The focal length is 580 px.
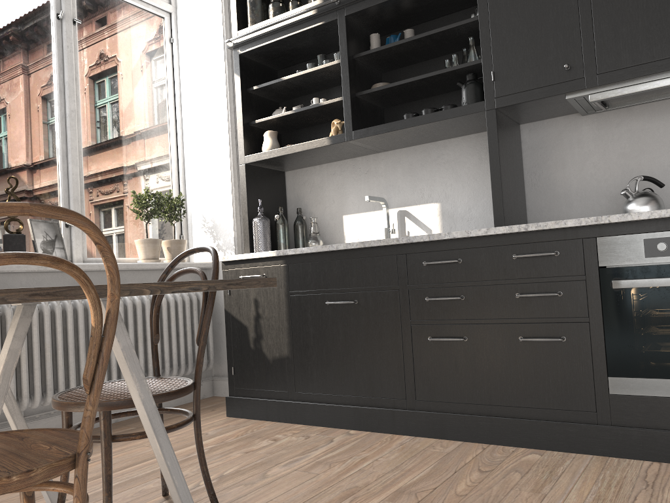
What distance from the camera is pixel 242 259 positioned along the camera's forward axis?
133 inches

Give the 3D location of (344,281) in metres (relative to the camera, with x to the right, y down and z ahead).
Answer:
(0.05, 0.13, 2.99)

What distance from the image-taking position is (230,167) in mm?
4087

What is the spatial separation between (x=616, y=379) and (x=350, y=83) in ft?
6.57

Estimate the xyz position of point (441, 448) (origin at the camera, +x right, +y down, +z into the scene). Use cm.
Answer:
(47, 84, 253)

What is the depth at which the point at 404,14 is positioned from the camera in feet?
10.7

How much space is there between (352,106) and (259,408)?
178cm

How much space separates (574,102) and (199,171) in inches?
104

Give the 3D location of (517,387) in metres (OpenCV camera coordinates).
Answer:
(0.79, 0.56, 2.50)

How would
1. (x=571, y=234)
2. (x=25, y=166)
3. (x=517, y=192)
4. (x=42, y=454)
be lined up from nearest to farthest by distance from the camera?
(x=42, y=454), (x=571, y=234), (x=517, y=192), (x=25, y=166)

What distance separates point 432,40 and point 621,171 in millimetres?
1173

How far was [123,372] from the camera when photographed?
152 centimetres

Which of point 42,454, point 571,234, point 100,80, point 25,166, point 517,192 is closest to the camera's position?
point 42,454

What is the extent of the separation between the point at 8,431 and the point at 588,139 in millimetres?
2746

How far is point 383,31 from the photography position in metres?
3.46

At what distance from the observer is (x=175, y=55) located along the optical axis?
4.36 meters

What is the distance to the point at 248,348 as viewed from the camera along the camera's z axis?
3.35 m

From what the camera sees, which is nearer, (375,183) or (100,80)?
(375,183)

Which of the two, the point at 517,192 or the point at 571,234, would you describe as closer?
the point at 571,234

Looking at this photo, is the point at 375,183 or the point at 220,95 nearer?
the point at 375,183

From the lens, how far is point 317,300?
3088 millimetres

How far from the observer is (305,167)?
3891mm

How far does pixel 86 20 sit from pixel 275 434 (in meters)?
2.91
